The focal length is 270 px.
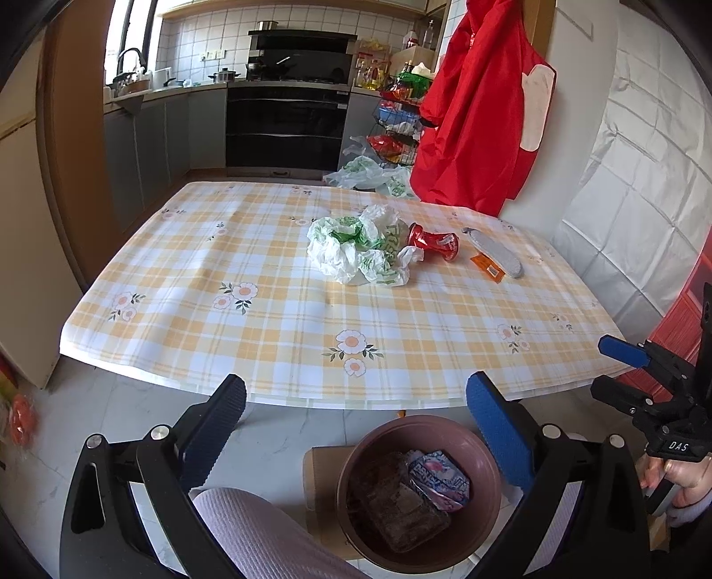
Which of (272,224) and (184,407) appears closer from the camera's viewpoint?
(272,224)

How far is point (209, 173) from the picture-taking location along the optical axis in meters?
1.809

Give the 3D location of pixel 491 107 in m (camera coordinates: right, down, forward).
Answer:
(0.369, -0.509, 0.539)

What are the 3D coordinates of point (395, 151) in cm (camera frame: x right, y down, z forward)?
(23.9, -82.8, 140.5)

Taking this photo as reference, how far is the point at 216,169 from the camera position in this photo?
1836 millimetres

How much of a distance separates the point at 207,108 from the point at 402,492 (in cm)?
236.3

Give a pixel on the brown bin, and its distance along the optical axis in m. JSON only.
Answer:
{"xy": [418, 490], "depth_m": 0.384}

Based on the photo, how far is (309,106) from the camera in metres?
1.609

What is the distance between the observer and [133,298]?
1.062 ft

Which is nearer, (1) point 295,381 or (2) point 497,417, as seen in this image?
(2) point 497,417

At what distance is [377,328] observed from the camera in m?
0.375

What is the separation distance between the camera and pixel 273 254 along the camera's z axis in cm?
45.4

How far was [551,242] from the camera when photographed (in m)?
0.868

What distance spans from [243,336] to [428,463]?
377mm

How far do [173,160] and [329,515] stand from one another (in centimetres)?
215.4

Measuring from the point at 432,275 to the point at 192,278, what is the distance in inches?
16.40

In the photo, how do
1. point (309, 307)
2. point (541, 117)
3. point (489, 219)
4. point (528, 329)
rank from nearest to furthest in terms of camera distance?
point (309, 307) → point (528, 329) → point (541, 117) → point (489, 219)

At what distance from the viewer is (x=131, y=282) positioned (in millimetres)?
344
